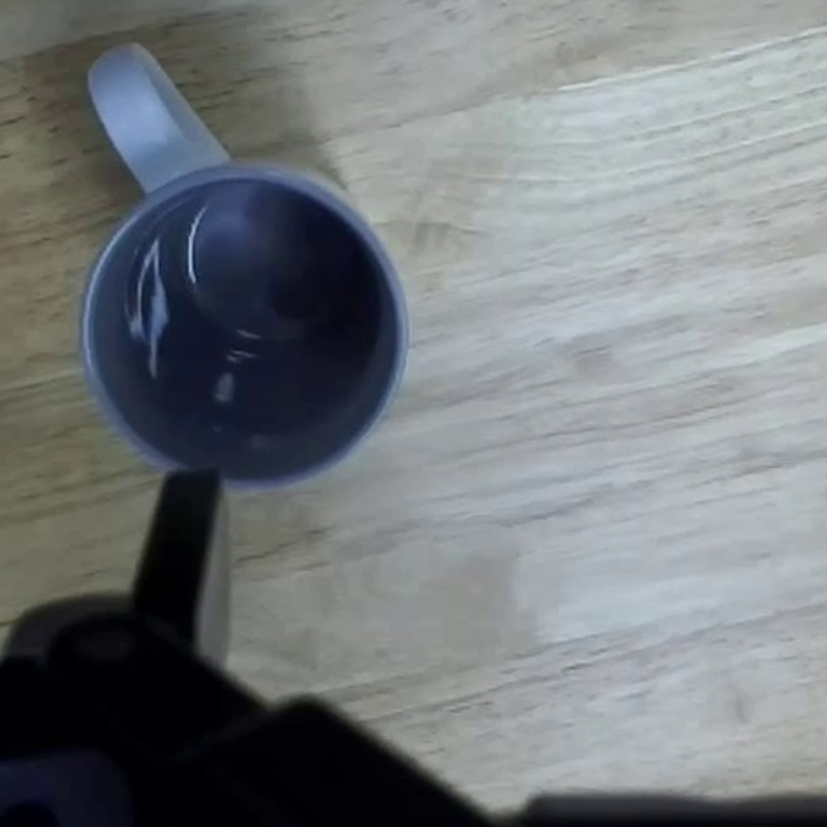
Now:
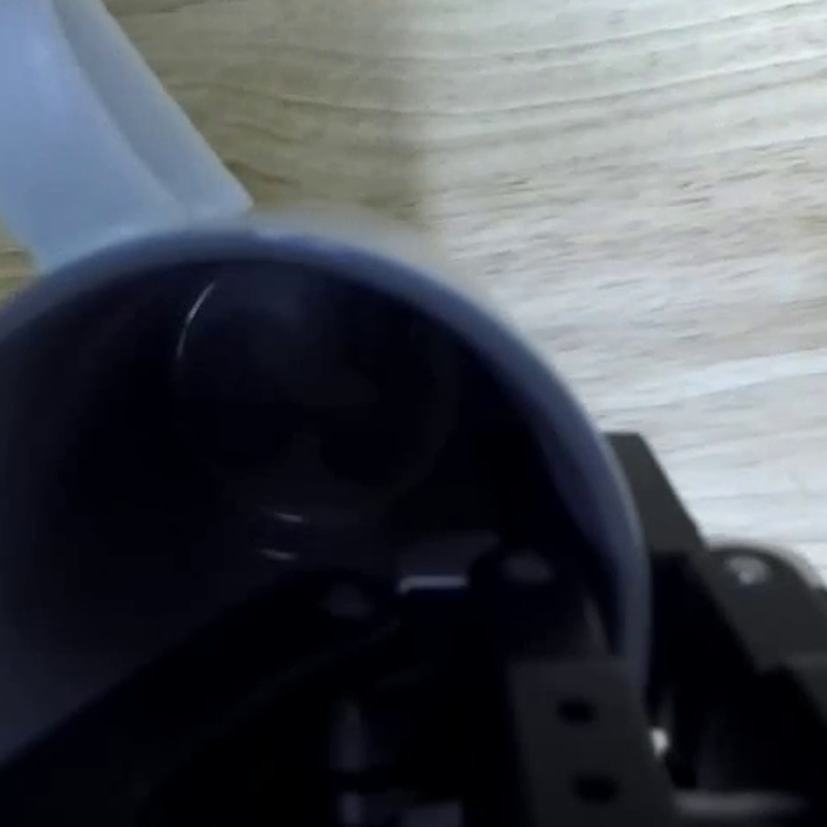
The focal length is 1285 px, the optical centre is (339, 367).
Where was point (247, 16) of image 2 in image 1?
[450, 125]
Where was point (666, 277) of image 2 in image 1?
[743, 276]
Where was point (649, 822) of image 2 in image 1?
on the gripper
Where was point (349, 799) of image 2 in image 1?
on the gripper
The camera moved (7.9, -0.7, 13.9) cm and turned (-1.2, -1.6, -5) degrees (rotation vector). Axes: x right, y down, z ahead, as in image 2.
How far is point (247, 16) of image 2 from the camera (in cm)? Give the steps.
In image 1: (450, 125)
Lens distortion: small
Corrected for the turn = (450, 125) rotated by (1.2, 1.6, 5) degrees = (509, 109)
Disparity in x = 509 - 247 = 262 px
Pixels from centre = 509 - 339 = 170 px
Depth = (focal length * move right - pixels from centre * move ahead) / disparity = (1285 * 7.9 - 170 * 13.9) / 262 = (10151.5 - 2363) / 262 = 7788.5 / 262 = 29.7 cm
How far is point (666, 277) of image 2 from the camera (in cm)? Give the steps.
In image 1: (743, 276)
Lens distortion: small
Corrected for the turn = (743, 276) rotated by (1.2, 1.6, 5) degrees = (791, 286)
Disparity in x = 791 - 666 = 125 px
Pixels from centre = 791 - 339 = 452 px
Depth = (focal length * move right - pixels from centre * move ahead) / disparity = (1285 * 7.9 - 452 * 13.9) / 125 = (10151.5 - 6282.8) / 125 = 3868.7 / 125 = 30.9 cm
